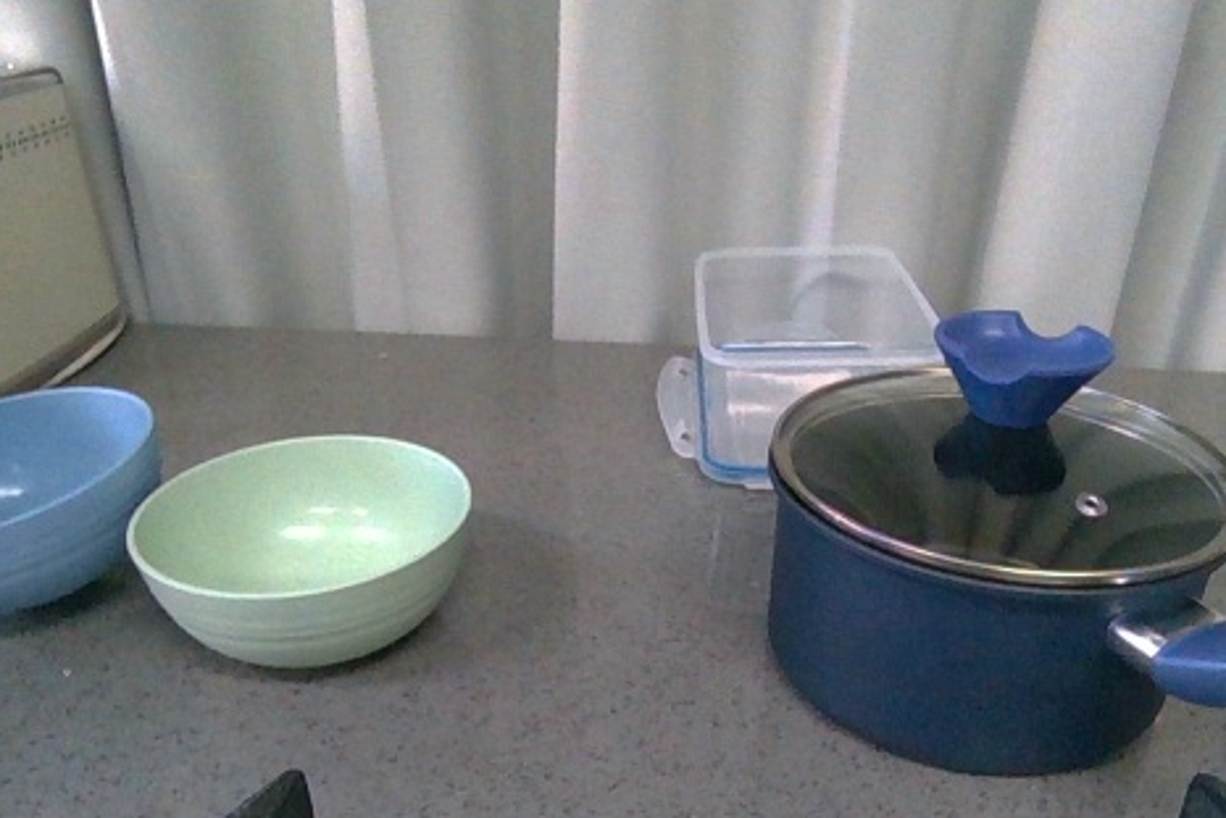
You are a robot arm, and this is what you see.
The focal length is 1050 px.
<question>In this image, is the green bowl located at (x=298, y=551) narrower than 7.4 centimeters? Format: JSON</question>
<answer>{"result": false}</answer>
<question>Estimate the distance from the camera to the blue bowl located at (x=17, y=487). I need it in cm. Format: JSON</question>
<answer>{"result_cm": 50.2}</answer>
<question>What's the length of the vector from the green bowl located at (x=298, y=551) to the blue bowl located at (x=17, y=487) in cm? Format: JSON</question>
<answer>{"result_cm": 14.8}</answer>
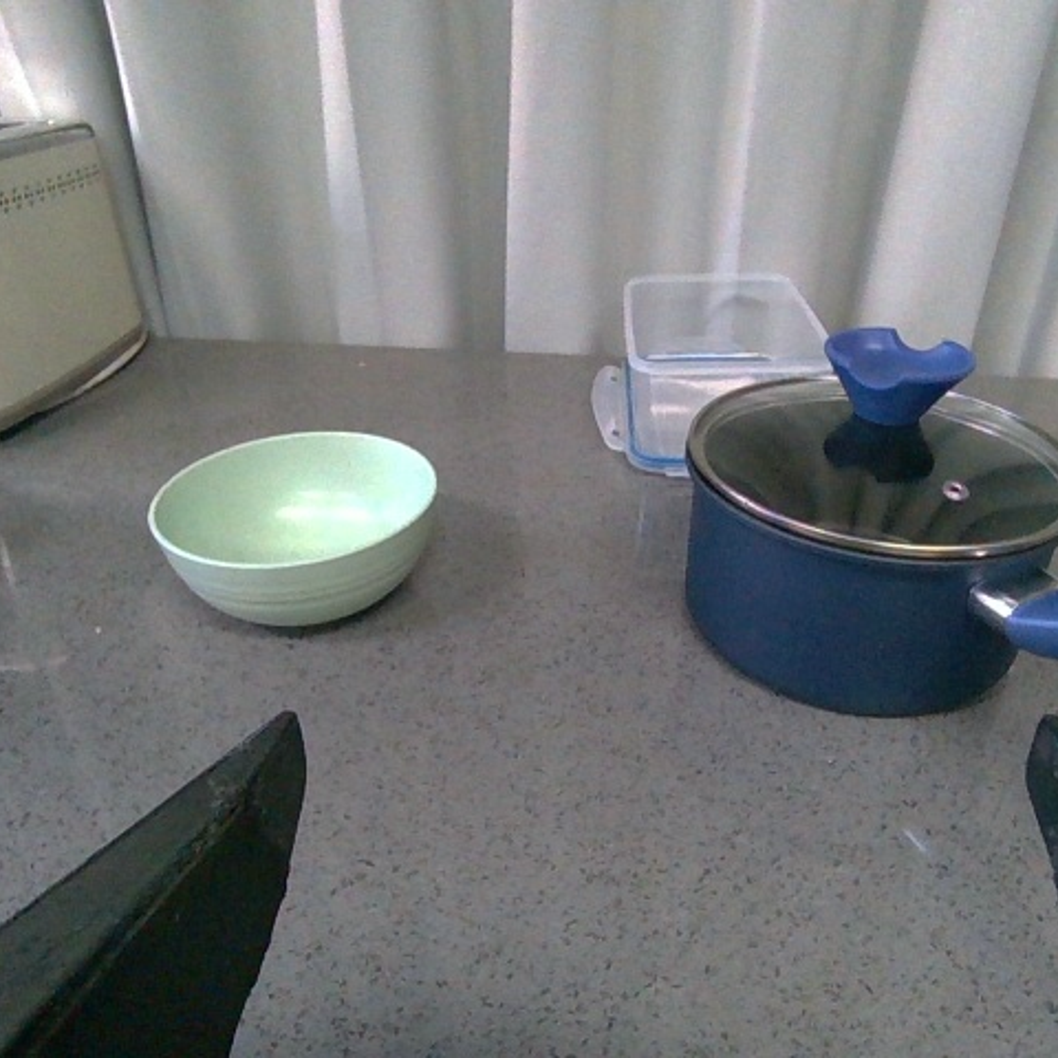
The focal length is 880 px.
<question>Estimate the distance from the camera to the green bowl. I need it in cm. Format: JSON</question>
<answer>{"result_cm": 48.3}</answer>
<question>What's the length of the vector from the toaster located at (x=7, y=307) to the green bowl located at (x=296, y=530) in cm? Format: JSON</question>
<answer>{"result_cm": 30.2}</answer>
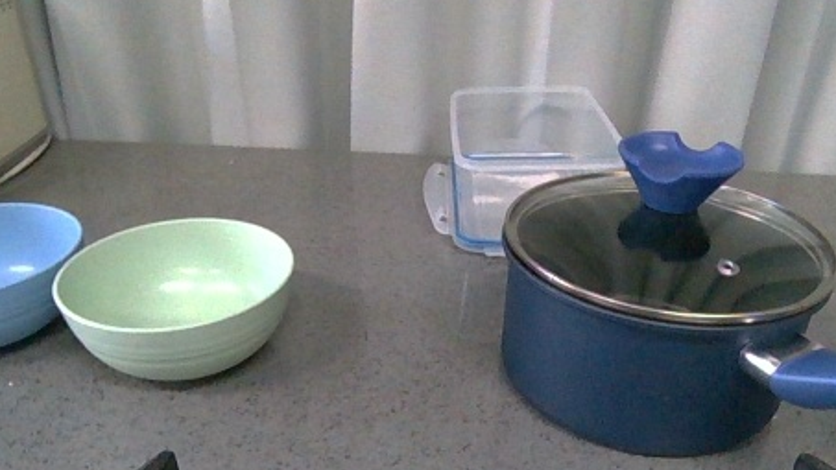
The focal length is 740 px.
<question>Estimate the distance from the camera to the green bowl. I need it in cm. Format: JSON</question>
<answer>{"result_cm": 48.3}</answer>
